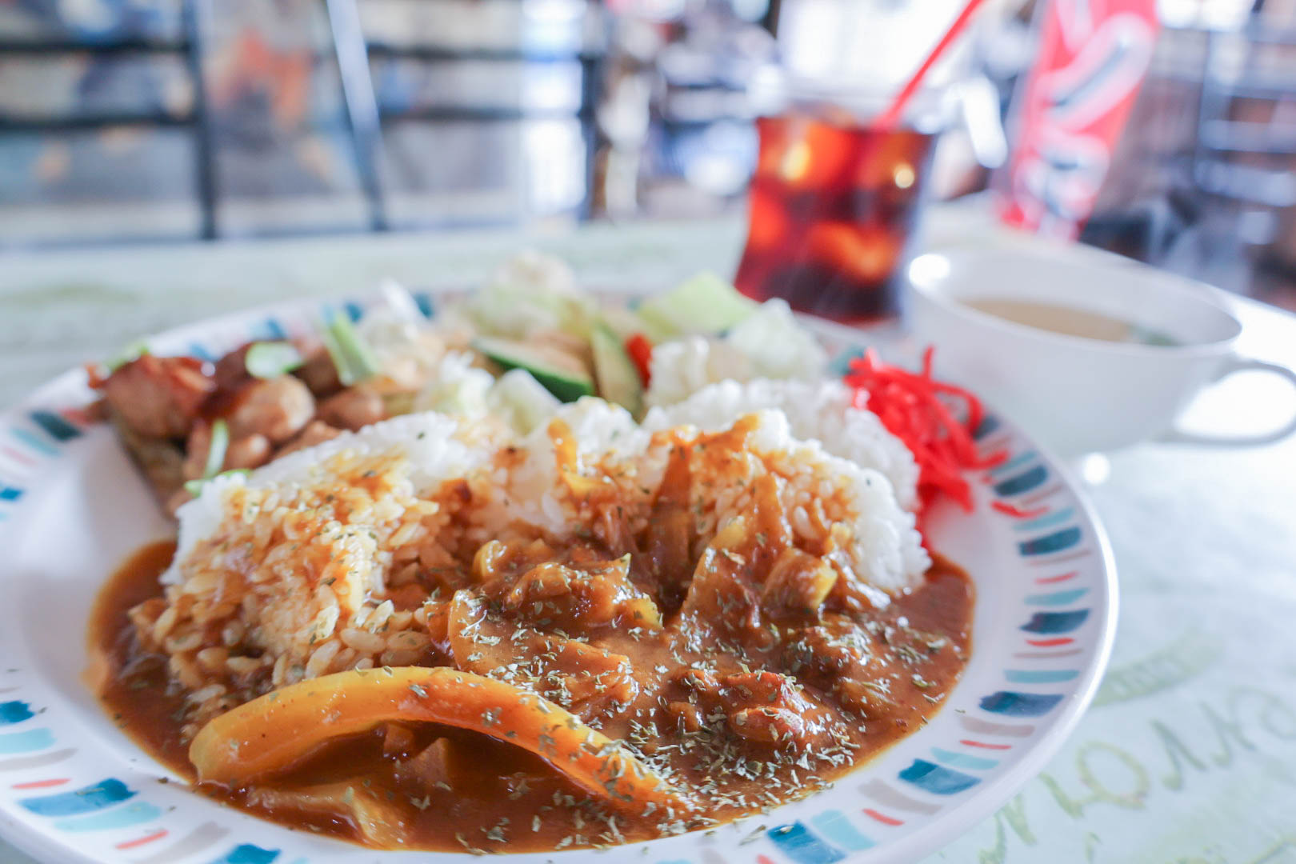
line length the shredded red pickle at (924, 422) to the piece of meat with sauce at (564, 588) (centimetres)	12.1
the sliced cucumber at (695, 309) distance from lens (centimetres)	34.9
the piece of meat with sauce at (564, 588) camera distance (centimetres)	22.4
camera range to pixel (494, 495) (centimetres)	26.3
